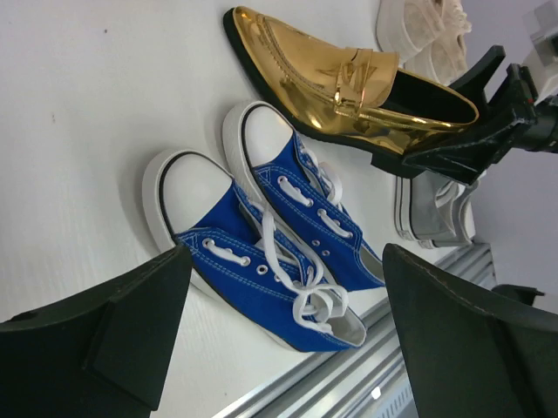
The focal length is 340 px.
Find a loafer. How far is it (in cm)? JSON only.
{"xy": [345, 96], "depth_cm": 34.9}
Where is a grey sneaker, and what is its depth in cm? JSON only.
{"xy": [431, 206], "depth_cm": 52.2}
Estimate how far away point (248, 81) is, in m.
0.367
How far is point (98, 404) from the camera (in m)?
0.080
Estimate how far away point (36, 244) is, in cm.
23.2
